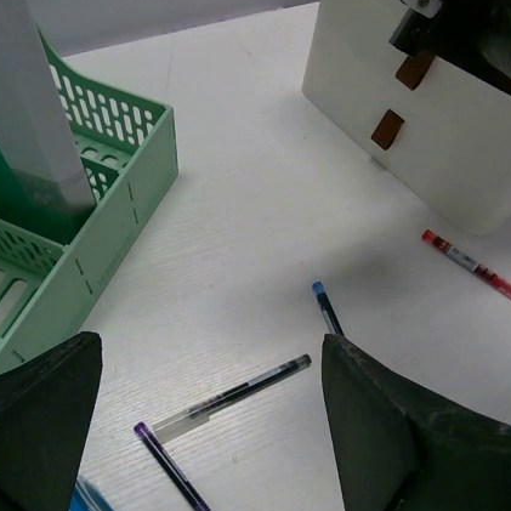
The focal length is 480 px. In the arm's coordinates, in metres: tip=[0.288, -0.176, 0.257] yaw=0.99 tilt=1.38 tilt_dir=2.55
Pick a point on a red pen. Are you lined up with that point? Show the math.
Red pen: at (482, 272)
Where the gripper would land if lowered straight down: (198, 463)
Gap right in the image ≈ 0.263 m
Gap up in the image ≈ 0.174 m
Image right, in the arm's axes = (cos(yaw), sin(yaw)) = (cos(0.99), sin(0.99)) = (0.549, 0.836)
Image up, in the arm's axes = (-sin(yaw), cos(yaw)) = (-0.836, 0.549)
Move = gap right × image right + gap up × image up = 0.263 × (0.549, 0.836) + 0.174 × (-0.836, 0.549) = (-0.001, 0.315) m
New position = tip + move = (0.288, -0.176) + (-0.001, 0.315) = (0.287, 0.139) m
Distance to move = √((-0.001)² + 0.315²) = 0.315 m
Lined up (within 0.02 m)? 0.315 ≥ 0.02, so no
